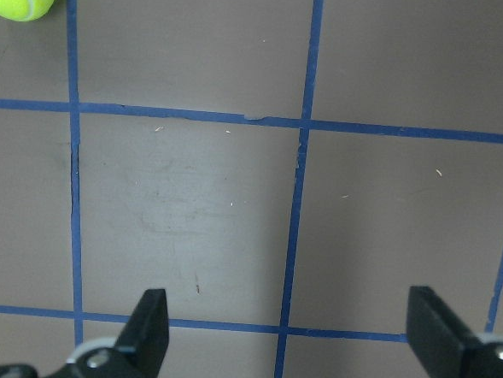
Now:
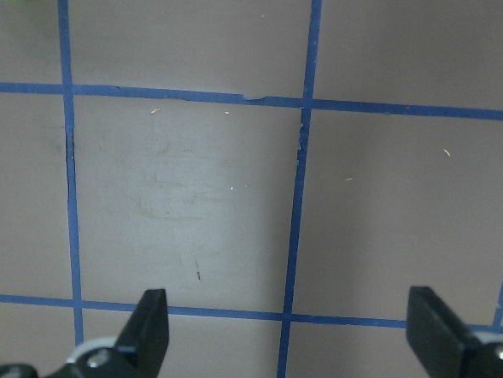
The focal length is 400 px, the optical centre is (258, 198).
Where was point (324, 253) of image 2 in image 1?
[321, 268]
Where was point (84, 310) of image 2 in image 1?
[84, 321]
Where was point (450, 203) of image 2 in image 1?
[442, 221]
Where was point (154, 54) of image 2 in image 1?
[159, 75]
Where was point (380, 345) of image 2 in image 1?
[374, 358]
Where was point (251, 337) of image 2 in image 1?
[248, 349]
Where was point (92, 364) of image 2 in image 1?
on the gripper
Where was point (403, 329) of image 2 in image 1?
[396, 343]
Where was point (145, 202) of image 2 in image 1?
[147, 216]
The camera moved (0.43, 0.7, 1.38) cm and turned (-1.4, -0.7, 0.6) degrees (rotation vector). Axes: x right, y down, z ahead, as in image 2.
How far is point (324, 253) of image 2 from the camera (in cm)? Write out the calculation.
Match in image 1: (321, 268)
Lens distortion: small
With the camera's turn undone = (321, 268) rotated by (1.4, 0.7, -0.6) degrees = (326, 257)
Shift in y = 257 − 253 = 4 px, too small to triangulate
Depth by eye ≈ 43.6 cm
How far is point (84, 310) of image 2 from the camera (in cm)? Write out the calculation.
Match in image 1: (84, 321)
Lens distortion: small
With the camera's turn undone = (84, 321) rotated by (1.4, 0.7, -0.6) degrees = (92, 312)
Shift in x = 92 − 84 = 8 px, too small to triangulate
Depth by eye ≈ 45.7 cm
